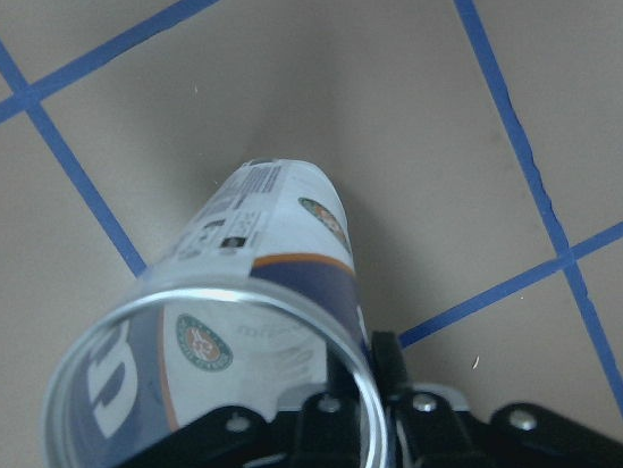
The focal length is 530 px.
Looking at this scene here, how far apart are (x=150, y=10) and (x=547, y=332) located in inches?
12.16

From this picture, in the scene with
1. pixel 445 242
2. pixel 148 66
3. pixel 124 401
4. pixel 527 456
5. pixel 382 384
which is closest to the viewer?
pixel 527 456

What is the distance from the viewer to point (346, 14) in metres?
0.290

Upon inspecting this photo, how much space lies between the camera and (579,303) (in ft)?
1.116

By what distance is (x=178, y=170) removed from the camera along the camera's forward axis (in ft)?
1.011

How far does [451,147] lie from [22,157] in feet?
0.805

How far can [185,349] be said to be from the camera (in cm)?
21.4

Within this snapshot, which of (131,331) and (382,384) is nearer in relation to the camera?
(382,384)

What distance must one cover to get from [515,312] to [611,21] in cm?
18.1

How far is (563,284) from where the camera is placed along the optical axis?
0.336 meters

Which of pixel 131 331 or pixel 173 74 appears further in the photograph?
pixel 173 74

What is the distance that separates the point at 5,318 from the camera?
327mm

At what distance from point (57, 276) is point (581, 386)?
34.7 cm

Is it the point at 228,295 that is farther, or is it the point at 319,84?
the point at 319,84

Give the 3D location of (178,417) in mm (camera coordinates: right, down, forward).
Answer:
(-49, 68, 198)

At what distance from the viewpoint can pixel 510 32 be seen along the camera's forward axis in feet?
0.969

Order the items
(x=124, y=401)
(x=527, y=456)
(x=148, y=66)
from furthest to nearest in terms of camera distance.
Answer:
(x=148, y=66), (x=124, y=401), (x=527, y=456)

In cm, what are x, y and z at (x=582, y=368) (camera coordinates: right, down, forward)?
(18.3, 9.1, 35.2)

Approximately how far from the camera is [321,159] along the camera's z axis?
309mm

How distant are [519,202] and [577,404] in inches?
5.99

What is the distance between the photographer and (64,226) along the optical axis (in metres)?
0.314

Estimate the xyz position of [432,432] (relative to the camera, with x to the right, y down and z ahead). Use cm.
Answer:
(2.3, 3.8, 10.2)

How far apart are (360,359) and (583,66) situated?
0.258 meters
